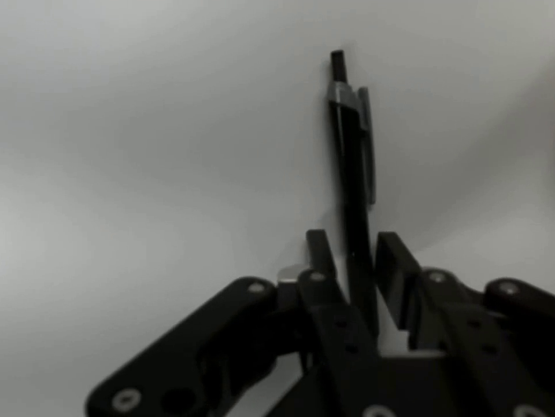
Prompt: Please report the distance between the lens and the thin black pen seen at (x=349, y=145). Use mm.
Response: roughly 159 mm

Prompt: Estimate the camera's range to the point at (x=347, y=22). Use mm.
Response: roughly 147 mm

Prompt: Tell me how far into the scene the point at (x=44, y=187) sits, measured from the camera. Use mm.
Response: roughly 164 mm

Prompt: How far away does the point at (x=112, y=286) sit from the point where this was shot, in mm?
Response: roughly 183 mm

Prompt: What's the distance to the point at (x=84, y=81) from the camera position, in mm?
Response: roughly 150 mm

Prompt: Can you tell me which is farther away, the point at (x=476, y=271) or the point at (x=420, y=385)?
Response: the point at (x=476, y=271)

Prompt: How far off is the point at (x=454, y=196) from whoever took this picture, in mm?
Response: roughly 174 mm

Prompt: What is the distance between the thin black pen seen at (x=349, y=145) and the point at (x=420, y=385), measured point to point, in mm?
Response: roughly 94 mm

